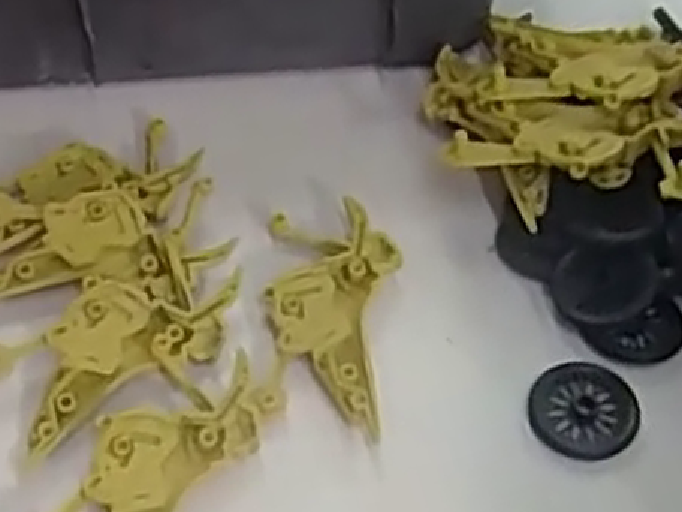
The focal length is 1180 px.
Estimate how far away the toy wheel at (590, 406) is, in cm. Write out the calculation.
Edges: (527, 412), (641, 412)
Physical span ≈ 4.1 cm
Apparent span = 641 − 527 = 114 px
Depth = focal length × physical span / apparent span = 1180 × 4.1 / 114 = 42.4 cm
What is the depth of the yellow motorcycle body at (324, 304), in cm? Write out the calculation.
Edges: (360, 204), (335, 408)
Physical span ≈ 7.7 cm
Apparent span = √((360 − 335)² + (408 − 204)²) = 206 px
Depth = focal length × physical span / apparent span = 1180 × 7.7 / 206 = 44.1 cm
